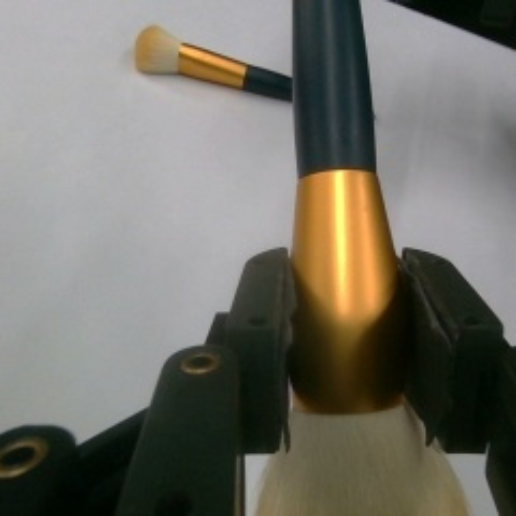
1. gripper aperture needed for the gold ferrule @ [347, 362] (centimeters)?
1.8 cm
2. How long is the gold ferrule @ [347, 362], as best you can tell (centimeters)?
4.2 cm
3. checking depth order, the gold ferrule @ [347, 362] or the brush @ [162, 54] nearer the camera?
the gold ferrule
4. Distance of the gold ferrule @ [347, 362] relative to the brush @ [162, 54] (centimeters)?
29.4 cm
